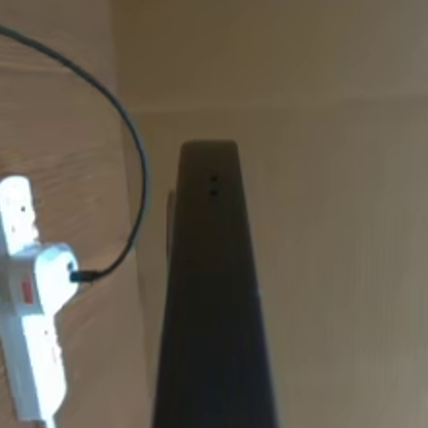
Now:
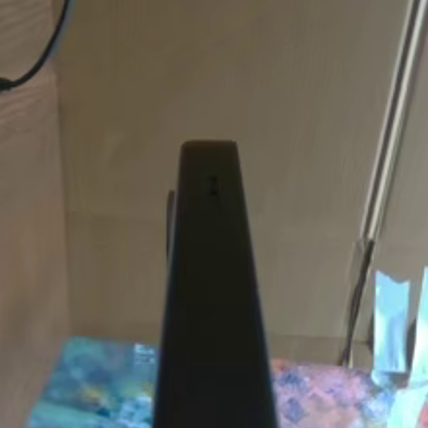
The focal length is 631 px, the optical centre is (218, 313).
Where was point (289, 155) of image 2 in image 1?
[356, 299]
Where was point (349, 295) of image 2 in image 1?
out of view
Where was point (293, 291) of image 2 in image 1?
out of view
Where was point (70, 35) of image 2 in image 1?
[147, 218]
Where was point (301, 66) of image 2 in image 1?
[356, 218]
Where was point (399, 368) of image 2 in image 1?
out of view
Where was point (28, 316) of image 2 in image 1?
out of view
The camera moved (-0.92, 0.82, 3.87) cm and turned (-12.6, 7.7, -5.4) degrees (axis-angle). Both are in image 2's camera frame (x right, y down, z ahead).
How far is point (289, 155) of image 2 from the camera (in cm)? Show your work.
In image 1: (356, 299)
Lens distortion: small
Corrected for the turn = (356, 299) rotated by (12.6, -7.7, 5.4) degrees = (279, 168)
Parallax in y = 168 - 155 = 13 px
Pixels from centre = 168 - 313 = -145 px
Depth = (focal length × move down - pixels from centre × move ahead) / parallax = (631 × 0.82 - (-145) × 3.87) / 13 = (517.42 - (-561.15)) / 13 = 1078.57 / 13 = 83.0 cm
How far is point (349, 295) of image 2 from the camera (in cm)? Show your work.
In image 1: out of view, so can't triangulate
Estimated depth ≈ 94.2 cm
